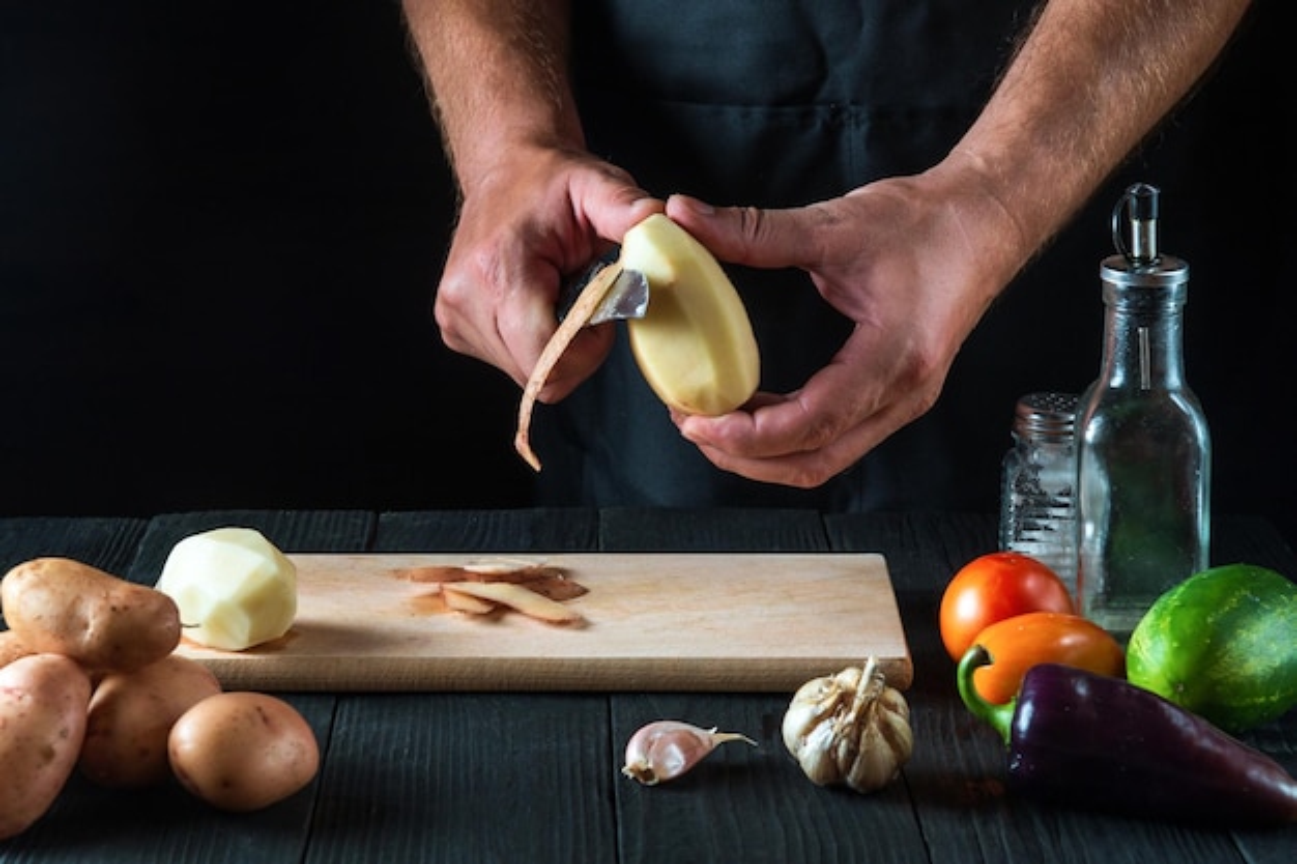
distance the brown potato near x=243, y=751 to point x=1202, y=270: 0.73 meters
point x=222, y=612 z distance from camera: 1.28 meters
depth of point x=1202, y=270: 1.68 meters
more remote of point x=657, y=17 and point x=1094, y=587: point x=657, y=17
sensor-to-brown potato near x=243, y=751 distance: 1.15 meters
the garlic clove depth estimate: 1.19 meters
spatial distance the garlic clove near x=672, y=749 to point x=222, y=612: 0.21 meters
